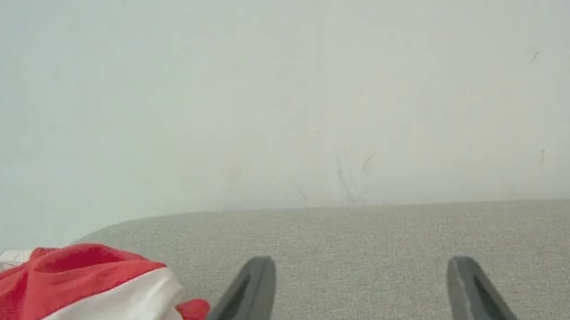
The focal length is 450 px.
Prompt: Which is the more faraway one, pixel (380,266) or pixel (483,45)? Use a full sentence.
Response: Between pixel (380,266) and pixel (483,45), the greater distance from the camera belongs to pixel (483,45).

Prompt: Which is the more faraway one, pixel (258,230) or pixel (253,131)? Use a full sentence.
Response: Between pixel (258,230) and pixel (253,131), the greater distance from the camera belongs to pixel (253,131).

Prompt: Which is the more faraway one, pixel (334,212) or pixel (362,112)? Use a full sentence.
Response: Between pixel (334,212) and pixel (362,112), the greater distance from the camera belongs to pixel (362,112).

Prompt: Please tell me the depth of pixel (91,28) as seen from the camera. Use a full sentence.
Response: From the lens, pixel (91,28) is about 54.9 centimetres away.

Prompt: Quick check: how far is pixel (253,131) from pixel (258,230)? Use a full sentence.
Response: A straight line from pixel (253,131) to pixel (258,230) would be 16.2 centimetres long.

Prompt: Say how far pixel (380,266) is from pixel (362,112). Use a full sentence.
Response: As the crow flies, pixel (380,266) to pixel (362,112) is 23.6 centimetres.

